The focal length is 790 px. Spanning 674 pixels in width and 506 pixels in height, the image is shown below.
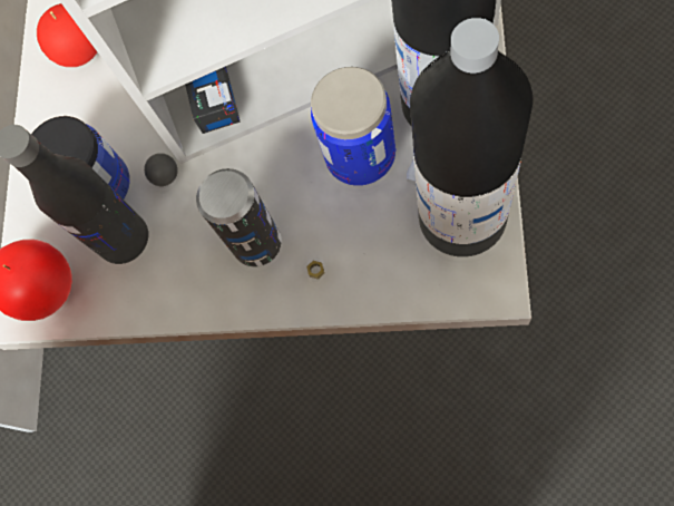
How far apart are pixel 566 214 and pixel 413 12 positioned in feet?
3.215

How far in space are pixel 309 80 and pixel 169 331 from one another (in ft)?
1.012

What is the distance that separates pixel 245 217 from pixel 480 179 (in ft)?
0.688

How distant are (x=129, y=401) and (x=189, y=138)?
0.824 metres

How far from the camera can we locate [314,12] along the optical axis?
0.733m

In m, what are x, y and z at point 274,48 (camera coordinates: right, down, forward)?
(-0.070, -0.227, 0.880)

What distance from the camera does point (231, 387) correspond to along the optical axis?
4.949 feet

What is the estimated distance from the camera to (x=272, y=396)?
1493 mm

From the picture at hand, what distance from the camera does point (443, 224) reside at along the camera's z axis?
2.342ft

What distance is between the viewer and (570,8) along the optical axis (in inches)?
65.91

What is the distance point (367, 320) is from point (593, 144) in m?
0.965

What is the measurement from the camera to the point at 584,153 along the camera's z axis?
5.149 feet

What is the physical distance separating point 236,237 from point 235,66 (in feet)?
0.819

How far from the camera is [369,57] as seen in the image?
2.825 ft

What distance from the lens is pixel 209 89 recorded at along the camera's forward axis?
32.78 inches

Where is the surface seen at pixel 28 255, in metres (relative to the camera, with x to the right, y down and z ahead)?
(-0.304, 0.003, 0.766)

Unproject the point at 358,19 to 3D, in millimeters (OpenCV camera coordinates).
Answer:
(23, -257, 878)

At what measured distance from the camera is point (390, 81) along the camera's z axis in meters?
0.859
